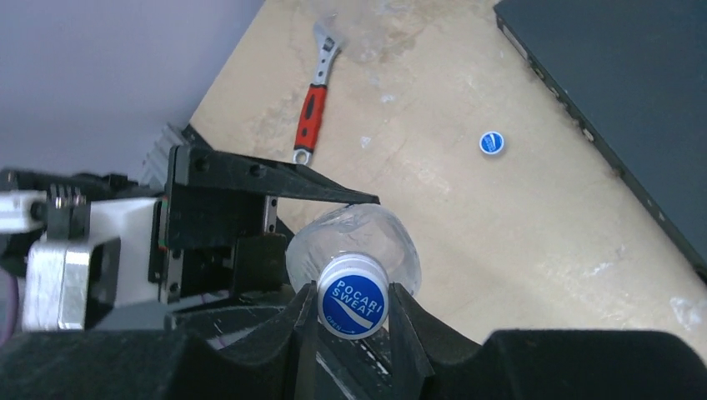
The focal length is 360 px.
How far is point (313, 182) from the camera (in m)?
0.239
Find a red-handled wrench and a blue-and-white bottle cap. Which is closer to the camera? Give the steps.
Red-handled wrench: pixel (330, 45), depth ≈ 56.8 cm
Blue-and-white bottle cap: pixel (352, 287), depth ≈ 14.4 cm
Comparison: 14.4 < 56.8
Answer: blue-and-white bottle cap
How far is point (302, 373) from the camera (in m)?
0.078
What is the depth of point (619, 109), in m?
0.369
